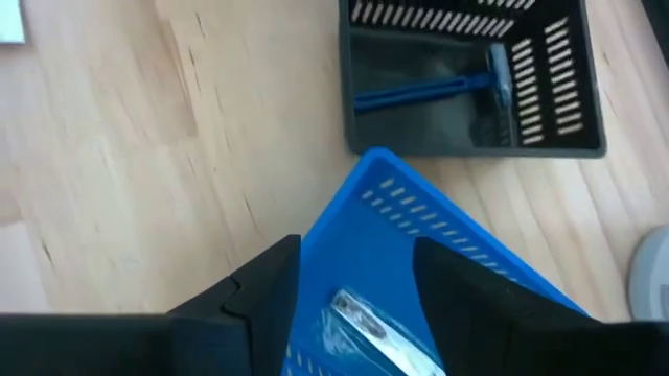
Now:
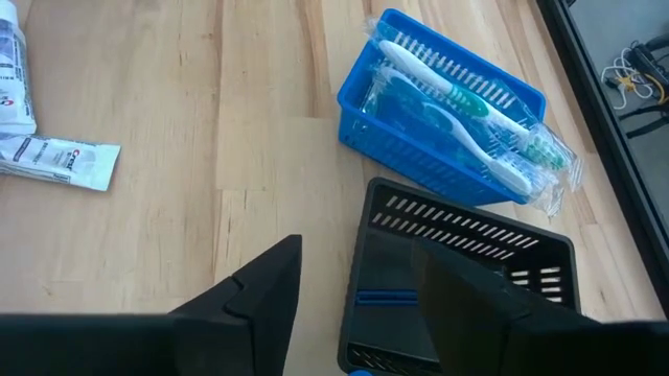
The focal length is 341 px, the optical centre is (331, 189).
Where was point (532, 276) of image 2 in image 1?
[536, 40]
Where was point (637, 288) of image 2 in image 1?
[640, 42]
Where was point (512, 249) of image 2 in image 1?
[512, 14]
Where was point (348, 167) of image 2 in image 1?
out of view
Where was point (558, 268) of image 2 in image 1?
[565, 19]
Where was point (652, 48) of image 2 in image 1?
out of view
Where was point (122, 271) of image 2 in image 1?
[89, 131]
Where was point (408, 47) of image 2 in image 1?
out of view
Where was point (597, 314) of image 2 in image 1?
[600, 77]
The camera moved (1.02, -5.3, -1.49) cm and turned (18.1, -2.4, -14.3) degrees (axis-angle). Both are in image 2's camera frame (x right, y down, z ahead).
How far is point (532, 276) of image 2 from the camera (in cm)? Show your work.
Match in image 1: (536, 40)
Lens distortion: small
With the camera's turn undone = (536, 40) rotated by (-18.1, 2.4, 14.3) degrees = (560, 206)
Disparity in y = 206 - 276 = -70 px
Pixels from centre = 206 - 189 = 17 px
Depth = (focal length * move down - pixels from centre * move ahead) / disparity = (341 * (-5.3) - 17 * (-1.49)) / (-70) = (-1807.3 - (-25.33)) / (-70) = -1781.97 / (-70) = 25.5 cm
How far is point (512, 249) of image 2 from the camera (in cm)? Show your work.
Match in image 1: (512, 14)
Lens distortion: small
With the camera's turn undone = (512, 14) rotated by (-18.1, 2.4, 14.3) degrees = (538, 178)
Disparity in y = 178 - 249 = -71 px
Pixels from centre = 178 - 189 = -11 px
Depth = (focal length * move down - pixels from centre * move ahead) / disparity = (341 * (-5.3) - (-11) * (-1.49)) / (-71) = (-1807.3 - 16.39) / (-71) = -1823.69 / (-71) = 25.7 cm
